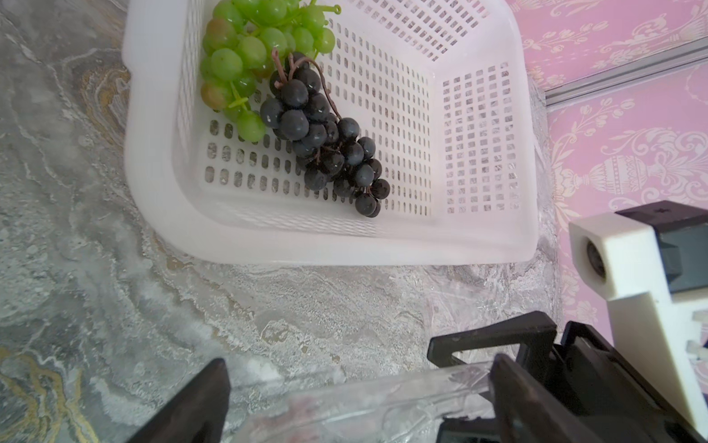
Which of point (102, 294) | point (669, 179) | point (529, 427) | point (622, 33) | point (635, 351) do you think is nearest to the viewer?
point (529, 427)

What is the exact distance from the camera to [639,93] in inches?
24.32

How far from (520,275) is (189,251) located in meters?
0.54

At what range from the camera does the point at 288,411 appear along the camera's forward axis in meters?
0.24

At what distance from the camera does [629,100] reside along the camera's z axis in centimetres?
63.0

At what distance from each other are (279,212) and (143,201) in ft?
0.47

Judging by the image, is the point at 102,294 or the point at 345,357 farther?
the point at 345,357

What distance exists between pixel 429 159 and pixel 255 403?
0.961 ft

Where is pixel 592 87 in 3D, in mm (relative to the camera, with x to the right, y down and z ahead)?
(549, -289, 662)

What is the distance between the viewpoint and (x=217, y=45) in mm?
186

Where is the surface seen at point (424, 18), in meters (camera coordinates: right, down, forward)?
(0.076, -0.205, 0.310)

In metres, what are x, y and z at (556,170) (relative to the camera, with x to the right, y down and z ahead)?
(0.502, -0.120, 0.730)

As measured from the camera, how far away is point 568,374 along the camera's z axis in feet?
0.59

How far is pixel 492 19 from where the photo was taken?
0.32 metres

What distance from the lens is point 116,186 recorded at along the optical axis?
0.18 meters

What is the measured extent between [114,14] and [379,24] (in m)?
0.23

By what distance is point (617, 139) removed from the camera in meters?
0.64

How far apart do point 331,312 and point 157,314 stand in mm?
130

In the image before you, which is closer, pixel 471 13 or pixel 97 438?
pixel 97 438

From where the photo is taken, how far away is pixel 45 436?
6.31 inches

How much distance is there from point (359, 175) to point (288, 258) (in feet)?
0.43

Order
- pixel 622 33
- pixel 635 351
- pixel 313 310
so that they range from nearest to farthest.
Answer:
pixel 635 351 < pixel 313 310 < pixel 622 33
